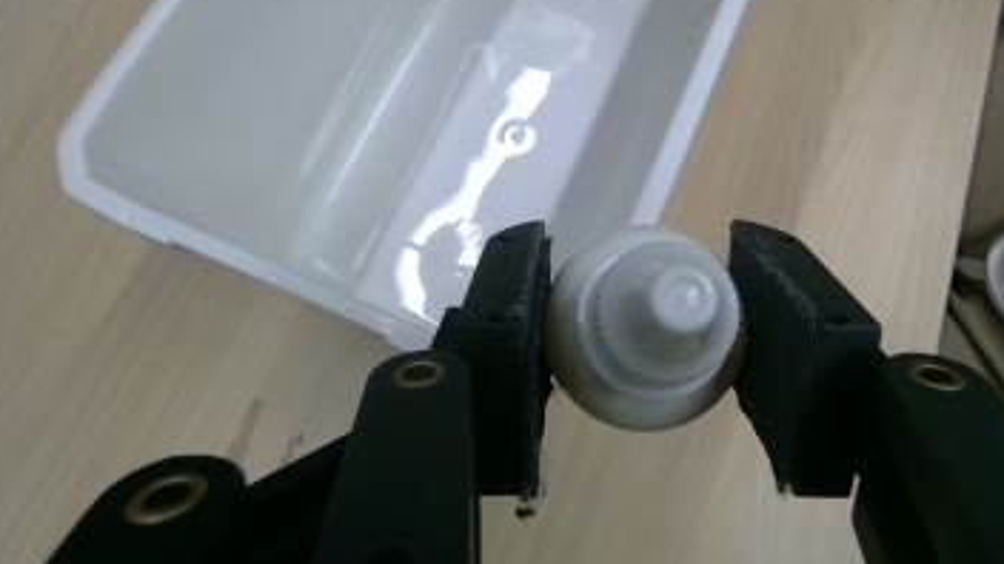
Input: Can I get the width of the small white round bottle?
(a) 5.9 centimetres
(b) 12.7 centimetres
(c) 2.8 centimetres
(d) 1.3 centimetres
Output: (c) 2.8 centimetres
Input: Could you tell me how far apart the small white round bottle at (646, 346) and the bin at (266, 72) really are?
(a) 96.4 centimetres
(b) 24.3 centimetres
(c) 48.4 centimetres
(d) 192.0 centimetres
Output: (b) 24.3 centimetres
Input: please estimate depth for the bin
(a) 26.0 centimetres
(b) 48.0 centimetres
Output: (a) 26.0 centimetres
